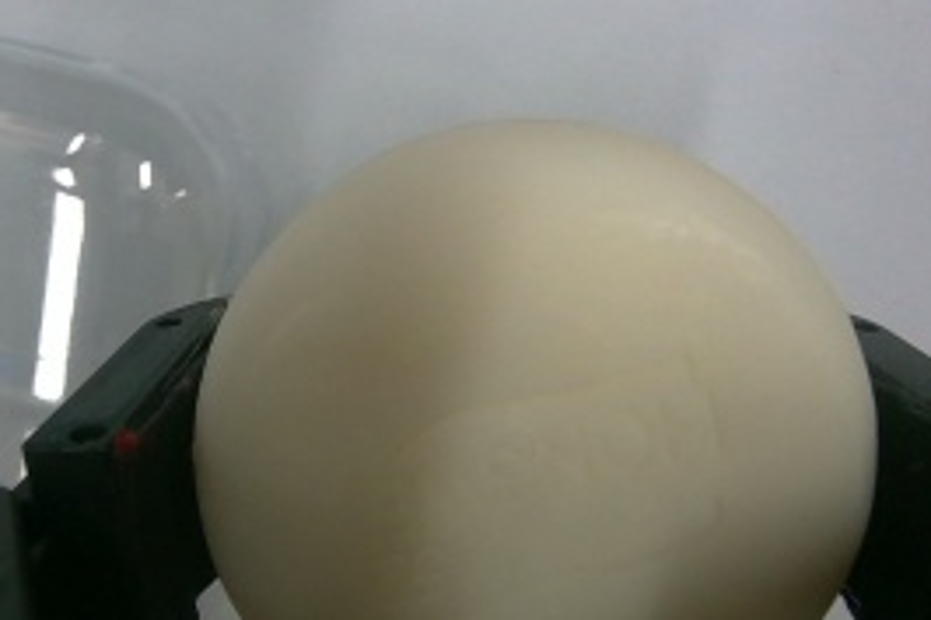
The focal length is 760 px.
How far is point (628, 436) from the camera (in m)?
0.067
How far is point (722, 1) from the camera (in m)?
0.126
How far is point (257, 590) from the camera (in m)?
0.074
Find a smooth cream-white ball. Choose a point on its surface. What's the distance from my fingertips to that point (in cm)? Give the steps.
Where the fingertips would meet: at (499, 376), depth ≈ 11.4 cm
Smooth cream-white ball: at (540, 446), depth ≈ 6.7 cm
Ahead = object depth − fingertip depth = 6.7 − 11.4 = -4.7 cm
Right of the fingertips ≈ 0.0 cm
Down from the fingertips ≈ 0.3 cm
Straight-line distance = √(ahead² + right² + down²) = √((-4.7)² + 0.0² + 0.3²) = 4.7 cm
